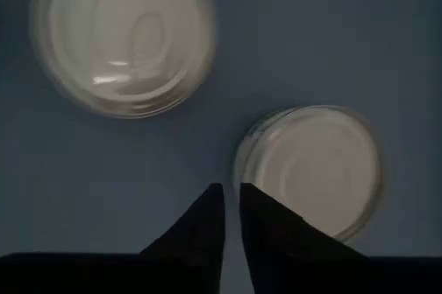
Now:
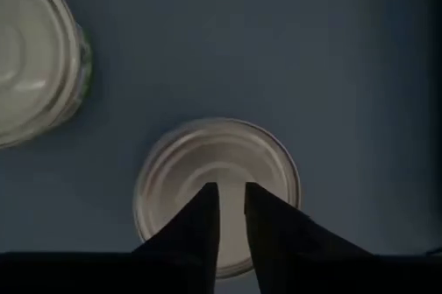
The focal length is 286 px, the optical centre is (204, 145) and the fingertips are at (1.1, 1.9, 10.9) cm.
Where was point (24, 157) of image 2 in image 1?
[139, 131]
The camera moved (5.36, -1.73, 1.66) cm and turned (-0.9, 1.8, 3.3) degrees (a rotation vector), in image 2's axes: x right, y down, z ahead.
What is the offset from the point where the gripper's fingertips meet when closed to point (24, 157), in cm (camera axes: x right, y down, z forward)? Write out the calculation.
Match in image 1: (139, 131)
Lens distortion: small
Without the rotation = (139, 131) rotated by (0.9, -1.8, -3.3) degrees = (129, 130)
Disparity in x = 129 - 24 = 105 px
Pixels from centre = 129 - 204 = -75 px
Depth = (focal length * move right - pixels from centre * move ahead) / disparity = (286 * 5.36 - (-75) * 1.66) / 105 = (1532.96 - (-124.5)) / 105 = 1657.46 / 105 = 15.8 cm
Right of the camera = (x - centre x) * depth / focal length = (24 - 204) * 15.8 / 286 = -9.9 cm
Down from the camera = (y - centre y) * depth / focal length = (157 - 145) * 15.8 / 286 = 0.7 cm
Offset = (right, down, depth) - fingertips = (-9.9, 0.7, 15.8) - (1.1, 1.9, 10.9) = (-11.0, -1.2, 4.9) cm
Between the fingers? no
